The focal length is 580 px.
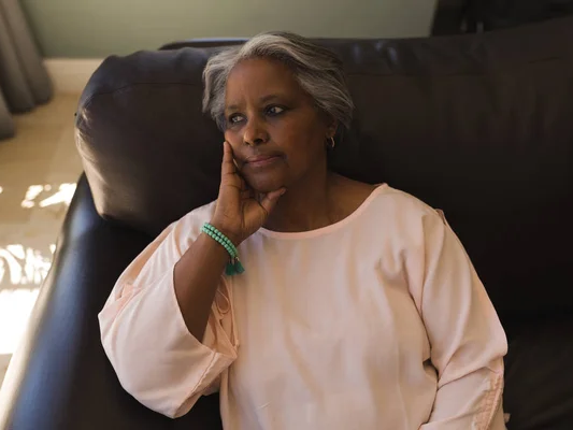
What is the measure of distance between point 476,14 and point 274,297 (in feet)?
4.64

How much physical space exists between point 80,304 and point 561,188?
3.35ft

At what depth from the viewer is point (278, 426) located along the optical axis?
1.07 meters

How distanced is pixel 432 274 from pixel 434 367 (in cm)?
20

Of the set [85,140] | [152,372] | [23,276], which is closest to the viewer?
[152,372]

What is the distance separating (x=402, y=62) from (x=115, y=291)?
0.76 metres

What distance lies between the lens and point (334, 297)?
1107mm

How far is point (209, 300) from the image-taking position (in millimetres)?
1027

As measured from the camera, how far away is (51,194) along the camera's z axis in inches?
89.7

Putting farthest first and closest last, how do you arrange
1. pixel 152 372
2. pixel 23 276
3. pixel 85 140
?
pixel 23 276, pixel 85 140, pixel 152 372

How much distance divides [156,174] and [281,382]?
0.49m

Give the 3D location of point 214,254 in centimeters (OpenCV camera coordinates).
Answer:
(-13, 7, 104)

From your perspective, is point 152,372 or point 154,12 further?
point 154,12

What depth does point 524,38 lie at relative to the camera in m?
1.28

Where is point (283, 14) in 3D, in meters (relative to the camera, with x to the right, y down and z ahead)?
(-0.01, -0.81, 2.34)

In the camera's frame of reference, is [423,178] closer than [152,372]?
No

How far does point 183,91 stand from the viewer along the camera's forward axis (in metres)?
1.19

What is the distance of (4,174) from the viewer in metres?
2.35

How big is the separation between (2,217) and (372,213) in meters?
1.63

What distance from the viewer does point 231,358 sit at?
1052 millimetres

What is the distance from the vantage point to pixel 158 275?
3.63ft

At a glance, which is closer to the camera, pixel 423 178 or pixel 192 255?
pixel 192 255

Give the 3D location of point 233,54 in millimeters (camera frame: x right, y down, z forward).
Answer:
(-101, -307, 1104)
